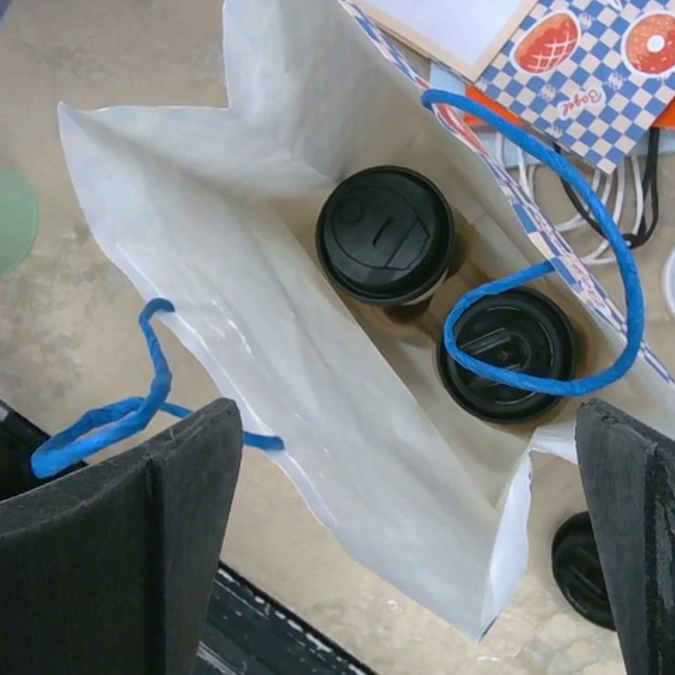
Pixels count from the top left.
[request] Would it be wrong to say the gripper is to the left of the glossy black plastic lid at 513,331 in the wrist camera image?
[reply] no
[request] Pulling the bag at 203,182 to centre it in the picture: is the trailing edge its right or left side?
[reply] left
